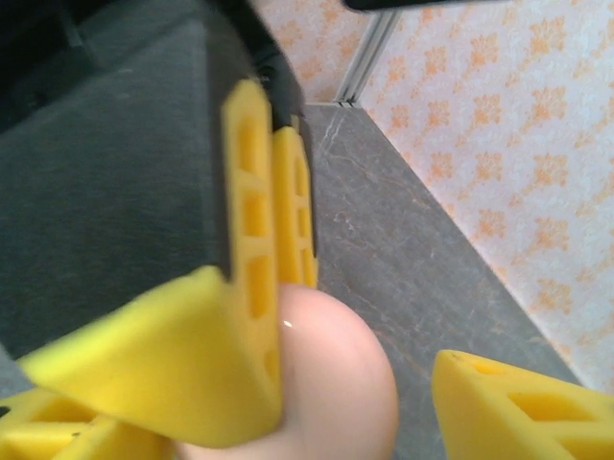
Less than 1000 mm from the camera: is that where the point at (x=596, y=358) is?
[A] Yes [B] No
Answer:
[A] Yes
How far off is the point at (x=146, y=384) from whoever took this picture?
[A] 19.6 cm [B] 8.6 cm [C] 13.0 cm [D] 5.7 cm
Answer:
[D] 5.7 cm
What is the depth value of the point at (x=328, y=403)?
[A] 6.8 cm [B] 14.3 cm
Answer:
[A] 6.8 cm
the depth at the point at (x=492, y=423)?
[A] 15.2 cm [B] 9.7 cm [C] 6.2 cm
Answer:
[C] 6.2 cm
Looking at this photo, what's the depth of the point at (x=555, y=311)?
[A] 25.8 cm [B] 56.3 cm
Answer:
[B] 56.3 cm
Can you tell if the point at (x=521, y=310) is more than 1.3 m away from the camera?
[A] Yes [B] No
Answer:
[B] No
